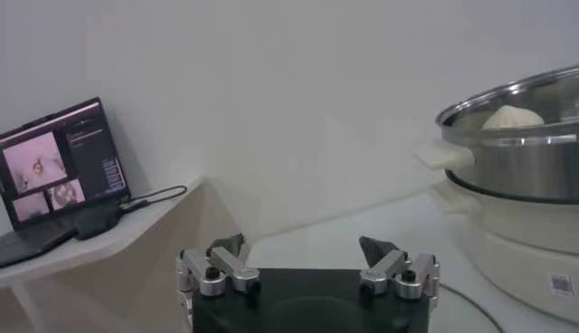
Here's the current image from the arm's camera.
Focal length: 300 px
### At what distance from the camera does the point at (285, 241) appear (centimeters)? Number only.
70.2

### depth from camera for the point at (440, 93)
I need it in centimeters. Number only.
63.7

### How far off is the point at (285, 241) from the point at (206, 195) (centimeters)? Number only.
23.6

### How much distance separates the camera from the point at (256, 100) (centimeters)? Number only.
68.8

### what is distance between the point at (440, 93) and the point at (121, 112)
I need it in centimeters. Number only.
74.8

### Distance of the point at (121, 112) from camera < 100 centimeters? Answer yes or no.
yes

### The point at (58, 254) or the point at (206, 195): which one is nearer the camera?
point at (58, 254)

